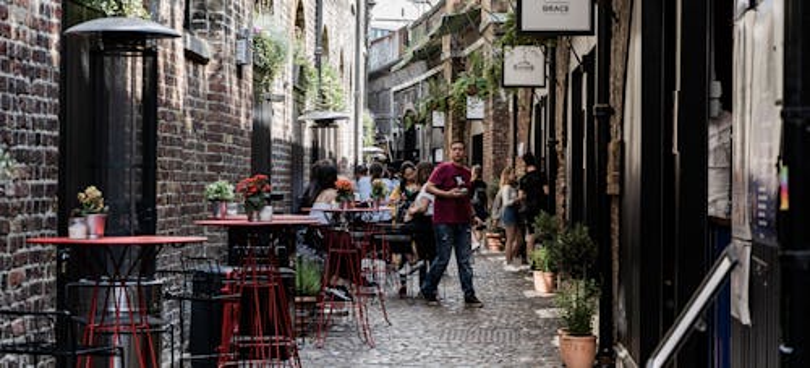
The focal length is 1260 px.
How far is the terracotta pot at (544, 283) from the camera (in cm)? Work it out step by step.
Edges: (543, 271), (543, 294)
Physical size ≈ 27.9 cm
Size in pixels = 294 - 271 = 23 px
Distance = focal length · physical size / size in pixels = 1260 · 27.9 / 23 = 1528.4 cm
